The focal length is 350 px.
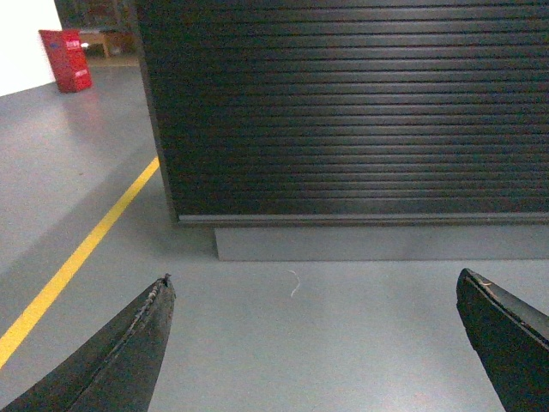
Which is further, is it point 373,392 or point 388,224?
point 388,224

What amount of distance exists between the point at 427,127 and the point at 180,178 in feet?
1.861

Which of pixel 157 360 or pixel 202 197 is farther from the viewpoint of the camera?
pixel 202 197

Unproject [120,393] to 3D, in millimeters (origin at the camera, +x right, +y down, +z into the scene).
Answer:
(-35, 39, 74)

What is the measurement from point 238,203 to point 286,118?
24.3 centimetres

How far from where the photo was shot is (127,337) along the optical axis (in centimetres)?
7.6

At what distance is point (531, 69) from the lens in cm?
69.0

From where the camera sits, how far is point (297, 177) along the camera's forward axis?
815 mm

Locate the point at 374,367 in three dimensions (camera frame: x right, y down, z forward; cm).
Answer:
(18.7, 31.3, 70.1)

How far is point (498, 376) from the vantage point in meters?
0.084

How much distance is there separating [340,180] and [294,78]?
0.835ft

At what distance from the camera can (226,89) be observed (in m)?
0.715

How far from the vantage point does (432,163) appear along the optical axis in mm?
783

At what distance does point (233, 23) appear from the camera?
2.192 ft

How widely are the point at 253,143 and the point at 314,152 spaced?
13.9 centimetres

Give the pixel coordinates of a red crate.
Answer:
(68, 60)

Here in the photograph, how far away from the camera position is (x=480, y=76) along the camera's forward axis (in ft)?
2.280
